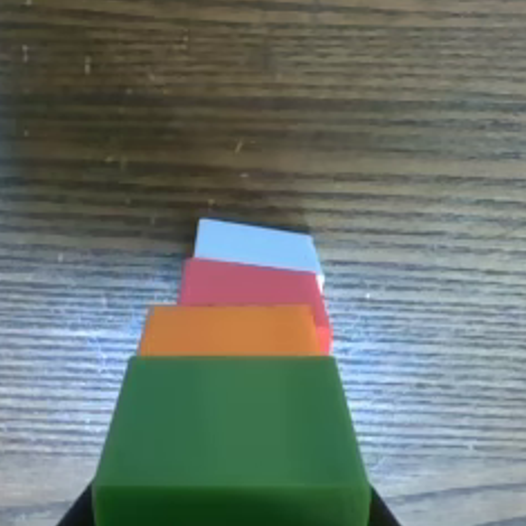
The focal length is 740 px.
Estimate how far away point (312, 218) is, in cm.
16.5
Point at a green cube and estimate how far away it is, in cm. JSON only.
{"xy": [229, 489], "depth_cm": 7.2}
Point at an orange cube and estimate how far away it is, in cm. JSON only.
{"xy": [189, 330], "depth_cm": 10.1}
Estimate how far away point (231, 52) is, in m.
0.15
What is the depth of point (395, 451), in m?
0.19
